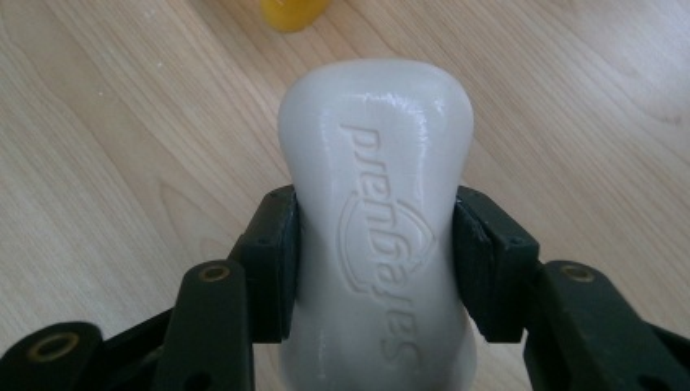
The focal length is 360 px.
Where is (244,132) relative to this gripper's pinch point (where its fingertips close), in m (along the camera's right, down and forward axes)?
(-0.055, -0.036, 0.053)

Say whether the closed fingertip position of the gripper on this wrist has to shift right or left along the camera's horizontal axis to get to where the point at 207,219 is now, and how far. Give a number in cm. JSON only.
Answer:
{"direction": "left", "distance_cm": 7.0}

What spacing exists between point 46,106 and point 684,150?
0.313 meters

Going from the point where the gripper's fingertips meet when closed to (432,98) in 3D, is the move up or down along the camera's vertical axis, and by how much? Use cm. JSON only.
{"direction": "up", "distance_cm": 2.6}

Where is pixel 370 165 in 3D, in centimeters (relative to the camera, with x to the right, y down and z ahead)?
(0.5, -0.6, 6.9)

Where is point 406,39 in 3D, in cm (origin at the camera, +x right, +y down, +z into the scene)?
(3.1, -7.9, 17.9)

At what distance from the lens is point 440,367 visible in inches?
2.68

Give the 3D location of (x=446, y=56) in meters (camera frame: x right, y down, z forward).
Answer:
(0.052, -0.071, 0.179)

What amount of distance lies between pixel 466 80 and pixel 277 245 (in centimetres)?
15.0

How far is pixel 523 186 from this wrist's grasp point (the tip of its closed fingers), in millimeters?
99

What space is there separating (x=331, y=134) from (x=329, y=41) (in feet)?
0.406

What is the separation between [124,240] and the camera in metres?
0.155

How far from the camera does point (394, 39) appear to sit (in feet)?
0.586

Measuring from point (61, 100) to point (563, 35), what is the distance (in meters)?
0.252

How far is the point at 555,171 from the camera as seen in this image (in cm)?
17.4

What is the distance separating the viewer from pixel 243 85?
0.554 feet

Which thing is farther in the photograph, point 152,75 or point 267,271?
point 152,75

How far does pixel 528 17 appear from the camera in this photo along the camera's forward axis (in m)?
0.187

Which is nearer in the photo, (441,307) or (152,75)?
(441,307)

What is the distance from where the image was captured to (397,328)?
0.220ft

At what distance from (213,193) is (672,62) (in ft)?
0.810

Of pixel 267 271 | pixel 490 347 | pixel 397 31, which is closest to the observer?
pixel 267 271

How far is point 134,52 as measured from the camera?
0.167 m

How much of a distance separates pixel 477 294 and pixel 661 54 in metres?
0.209

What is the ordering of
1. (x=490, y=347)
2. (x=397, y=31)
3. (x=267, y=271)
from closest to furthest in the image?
1. (x=267, y=271)
2. (x=490, y=347)
3. (x=397, y=31)

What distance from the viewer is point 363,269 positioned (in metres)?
0.068

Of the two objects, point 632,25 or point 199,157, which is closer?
point 199,157
